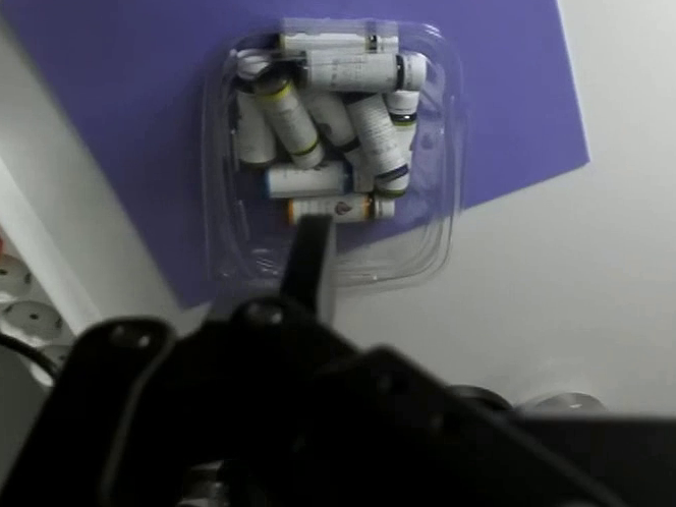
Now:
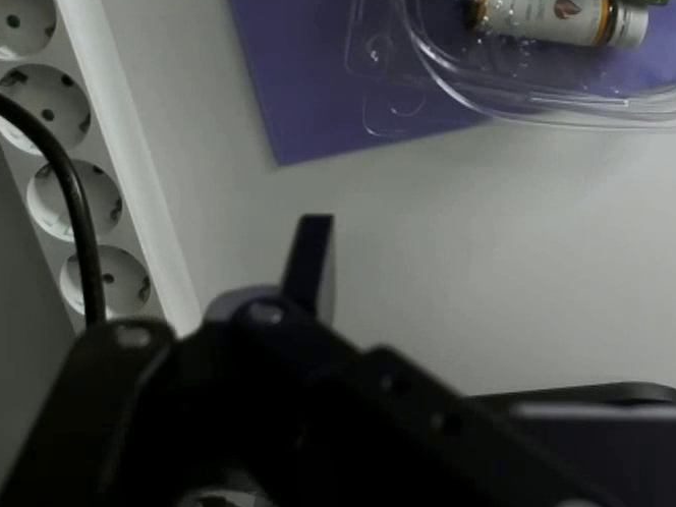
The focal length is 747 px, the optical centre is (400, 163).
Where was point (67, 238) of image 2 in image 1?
hidden
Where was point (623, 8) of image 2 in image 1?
[378, 200]
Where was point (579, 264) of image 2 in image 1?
[393, 328]
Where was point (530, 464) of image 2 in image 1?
on the gripper
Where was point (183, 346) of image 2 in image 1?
on the gripper
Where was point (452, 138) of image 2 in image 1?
hidden
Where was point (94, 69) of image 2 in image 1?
[59, 292]
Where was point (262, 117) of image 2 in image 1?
[170, 285]
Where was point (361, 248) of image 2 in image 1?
hidden
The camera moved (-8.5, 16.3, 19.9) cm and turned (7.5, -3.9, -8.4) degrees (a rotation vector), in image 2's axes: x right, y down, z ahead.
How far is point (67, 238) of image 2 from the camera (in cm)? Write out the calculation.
In image 1: hidden, so can't triangulate
Depth by eye ≈ 33.4 cm
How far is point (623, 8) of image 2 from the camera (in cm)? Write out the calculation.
In image 1: (378, 200)
Lens distortion: small
Without the rotation = (378, 200) rotated by (-7.5, 3.9, 8.4) degrees = (416, 299)
Shift in y = 299 - 8 = 291 px
Pixels from centre = 299 - 163 = 136 px
Depth = (focal length · move down - pixels from centre · move ahead) / shift = (747 · 16.3 - 136 · 19.9) / 291 = (12176.1 - 2706.4) / 291 = 9469.7 / 291 = 32.5 cm
